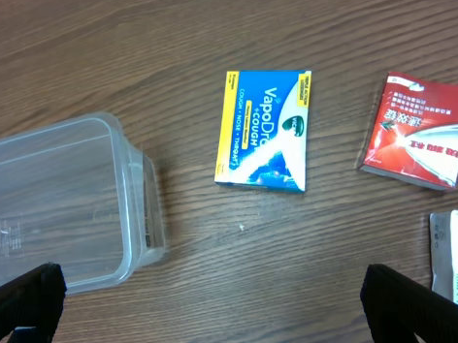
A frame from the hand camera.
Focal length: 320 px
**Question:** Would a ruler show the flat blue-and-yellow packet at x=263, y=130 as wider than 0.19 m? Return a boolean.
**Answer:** False

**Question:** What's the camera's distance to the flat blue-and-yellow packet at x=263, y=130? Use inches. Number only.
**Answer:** 11.3

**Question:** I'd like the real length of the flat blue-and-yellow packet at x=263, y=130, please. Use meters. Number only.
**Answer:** 0.110

